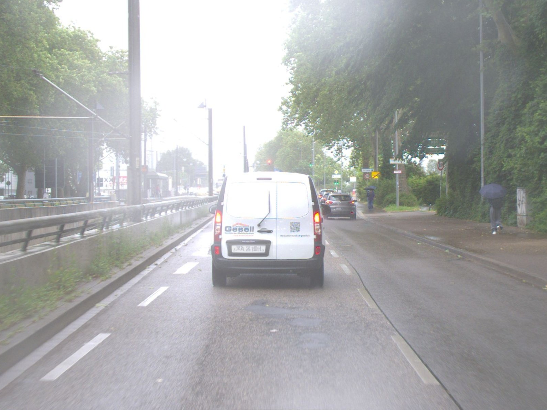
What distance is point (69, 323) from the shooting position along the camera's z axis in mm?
12446

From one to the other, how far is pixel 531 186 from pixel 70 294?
30.3 m

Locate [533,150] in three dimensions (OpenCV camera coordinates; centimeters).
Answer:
(846, -175, 3805)

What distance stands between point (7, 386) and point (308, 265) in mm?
8474

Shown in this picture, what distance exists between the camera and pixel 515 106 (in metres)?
44.6

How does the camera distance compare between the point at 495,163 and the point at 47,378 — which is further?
the point at 495,163

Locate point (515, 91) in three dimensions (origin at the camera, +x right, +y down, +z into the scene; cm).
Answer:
(911, -426, 4407)

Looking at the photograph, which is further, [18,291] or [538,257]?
[538,257]

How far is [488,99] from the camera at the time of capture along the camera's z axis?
50.1 metres

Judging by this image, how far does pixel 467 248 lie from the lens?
95.6 ft

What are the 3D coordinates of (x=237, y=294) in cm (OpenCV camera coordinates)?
(-52, 130, 1707)

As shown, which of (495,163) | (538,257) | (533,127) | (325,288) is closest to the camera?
(325,288)

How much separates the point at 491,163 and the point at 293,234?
3260cm

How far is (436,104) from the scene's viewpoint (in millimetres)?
53875

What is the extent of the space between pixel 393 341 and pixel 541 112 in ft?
96.0

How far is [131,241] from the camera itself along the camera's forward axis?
22.1 metres

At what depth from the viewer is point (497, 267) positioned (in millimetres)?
23688

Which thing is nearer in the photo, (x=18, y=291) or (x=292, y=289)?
(x=18, y=291)

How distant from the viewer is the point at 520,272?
2195cm

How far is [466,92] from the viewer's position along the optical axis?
174 feet

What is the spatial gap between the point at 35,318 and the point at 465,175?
46.3 m

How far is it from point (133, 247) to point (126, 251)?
0.81 m

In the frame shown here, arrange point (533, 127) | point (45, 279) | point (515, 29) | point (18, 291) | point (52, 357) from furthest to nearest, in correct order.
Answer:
point (515, 29)
point (533, 127)
point (45, 279)
point (18, 291)
point (52, 357)
